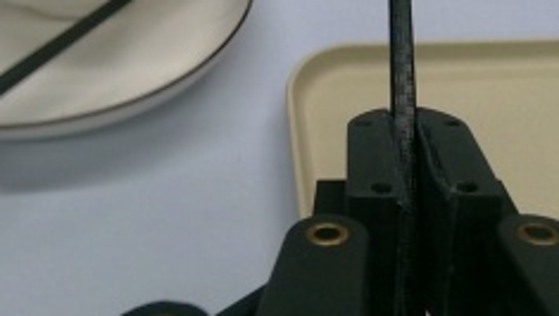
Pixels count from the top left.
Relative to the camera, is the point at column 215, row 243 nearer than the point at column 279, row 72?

yes

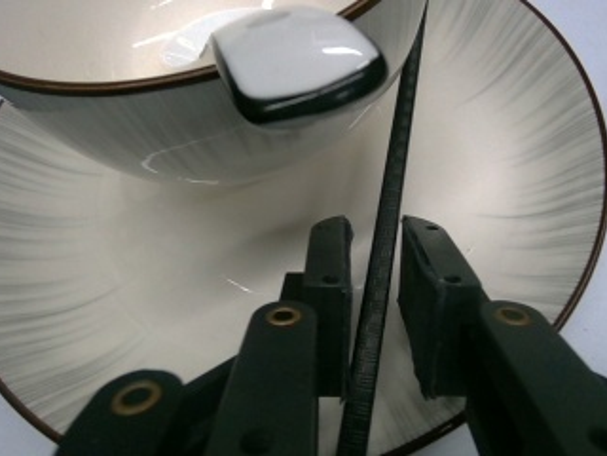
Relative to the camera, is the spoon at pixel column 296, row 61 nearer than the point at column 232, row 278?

yes

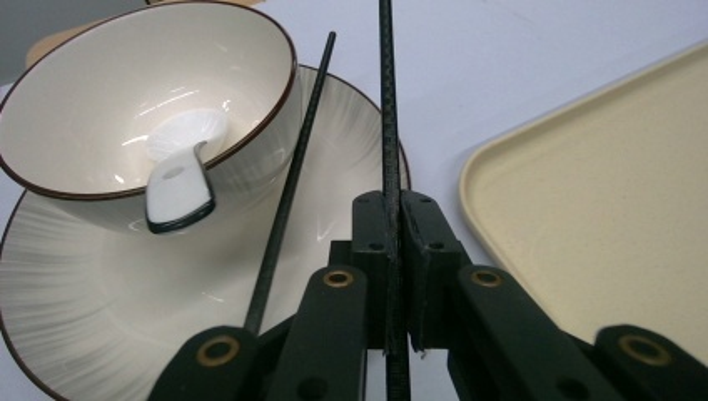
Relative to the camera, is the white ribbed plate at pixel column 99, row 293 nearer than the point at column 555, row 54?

yes

